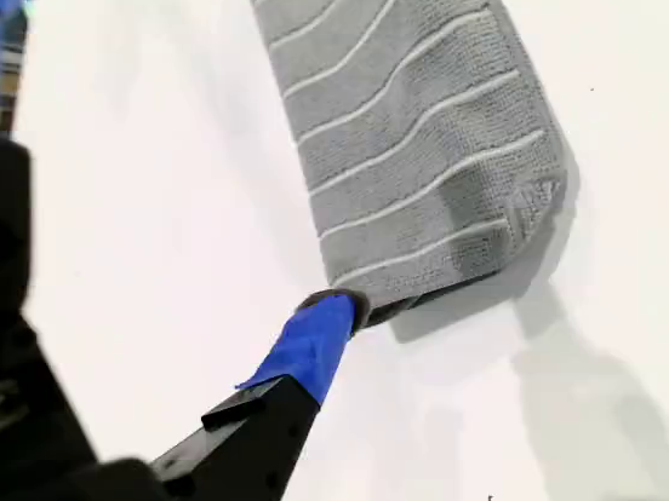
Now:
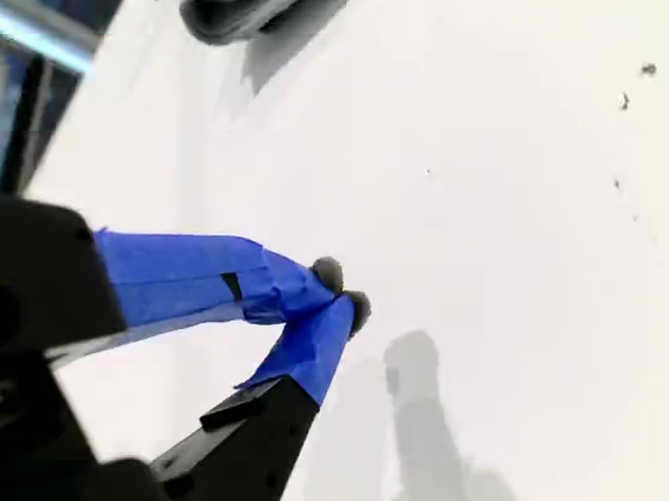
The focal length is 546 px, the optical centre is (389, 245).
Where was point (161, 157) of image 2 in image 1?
[216, 145]
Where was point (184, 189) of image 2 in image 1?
[266, 168]
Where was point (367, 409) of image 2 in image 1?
[594, 301]
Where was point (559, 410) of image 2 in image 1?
out of view
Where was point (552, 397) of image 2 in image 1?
out of view
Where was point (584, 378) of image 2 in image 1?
out of view
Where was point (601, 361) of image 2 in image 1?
out of view
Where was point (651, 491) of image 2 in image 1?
out of view
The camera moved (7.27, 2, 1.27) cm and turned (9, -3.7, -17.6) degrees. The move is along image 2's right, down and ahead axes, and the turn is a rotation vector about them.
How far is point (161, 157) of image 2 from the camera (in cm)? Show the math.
Same point in image 1: (216, 145)
Lens distortion: small
Corrected for the turn = (216, 145) rotated by (-9, 3.7, 17.6) degrees = (281, 191)
Parallax in x = 281 − 161 = 120 px
Pixels from centre = 281 − 389 = -108 px
Depth = (focal length × move right − pixels from centre × move ahead) ÷ parallax = (546 × 7.27 − (-108) × 1.27) ÷ 120 = (3969.42 − (-137.16)) ÷ 120 = 4106.58 ÷ 120 = 34.2 cm
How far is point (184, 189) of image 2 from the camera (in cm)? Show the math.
Same point in image 1: (266, 168)
Lens distortion: small
Corrected for the turn = (266, 168) rotated by (-9, 3.7, 17.6) degrees = (319, 226)
Parallax in x = 319 − 184 = 135 px
Pixels from centre = 319 − 389 = -70 px
Depth = (focal length × move right − pixels from centre × move ahead) ÷ parallax = (546 × 7.27 − (-70) × 1.27) ÷ 135 = (3969.42 − (-88.9)) ÷ 135 = 4058.32 ÷ 135 = 30.1 cm
